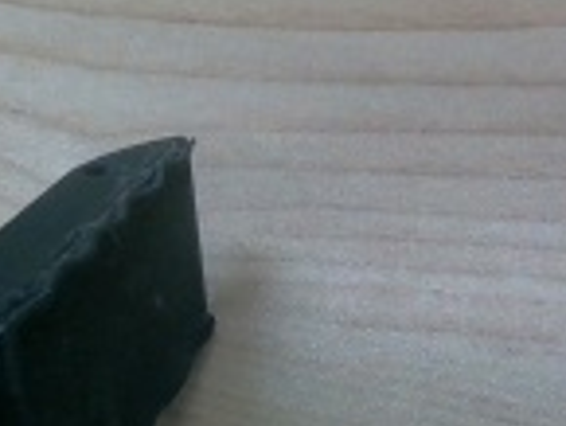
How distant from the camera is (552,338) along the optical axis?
0.100m

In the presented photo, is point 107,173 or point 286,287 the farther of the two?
point 286,287

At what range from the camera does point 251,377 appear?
10.7cm

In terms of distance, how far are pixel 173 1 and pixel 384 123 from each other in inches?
1.50

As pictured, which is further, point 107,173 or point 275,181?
point 275,181

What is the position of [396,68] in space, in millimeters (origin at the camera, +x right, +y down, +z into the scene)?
(16, -20, 118)

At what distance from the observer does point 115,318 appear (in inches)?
3.03

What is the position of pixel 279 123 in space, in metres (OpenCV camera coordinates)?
(0.000, -0.012, 0.119)

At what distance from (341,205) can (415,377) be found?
0.024m

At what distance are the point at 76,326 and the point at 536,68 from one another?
72 mm

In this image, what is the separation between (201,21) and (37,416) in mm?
74

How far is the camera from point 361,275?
108 mm

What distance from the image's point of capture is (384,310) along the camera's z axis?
4.17 inches

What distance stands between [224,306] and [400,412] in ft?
0.084

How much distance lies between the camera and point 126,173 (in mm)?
83

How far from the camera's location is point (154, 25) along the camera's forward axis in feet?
0.424

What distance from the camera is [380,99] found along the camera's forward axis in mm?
117

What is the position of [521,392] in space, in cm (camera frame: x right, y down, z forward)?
(2.8, 2.1, 9.9)

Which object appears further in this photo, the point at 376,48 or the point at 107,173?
the point at 376,48

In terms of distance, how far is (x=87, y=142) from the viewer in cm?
12.4
